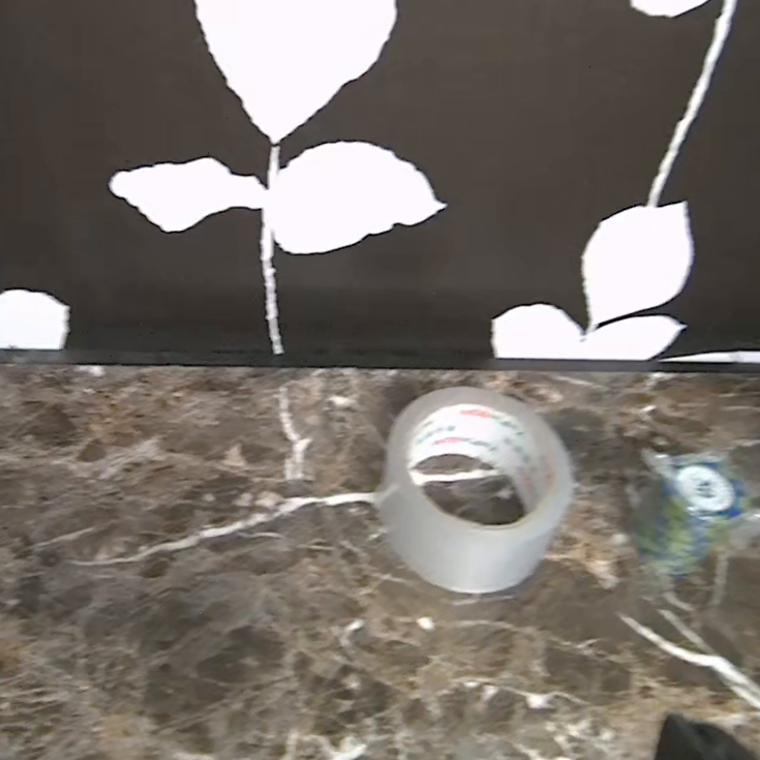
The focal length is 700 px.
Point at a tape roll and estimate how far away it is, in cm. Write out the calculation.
Position in the image: (477, 424)
Opposite edges: (441, 585), (504, 396)
Apparent size = sqrt((504 - 441)**2 + (585 - 396)**2) = 199 px
Real size ~ 10.7 cm
Depth = focal length * real size / apparent size = 700 * 10.7 / 199 = 37.6 cm
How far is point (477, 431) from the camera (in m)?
0.415
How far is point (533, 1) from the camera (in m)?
0.357
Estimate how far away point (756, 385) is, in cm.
48.6
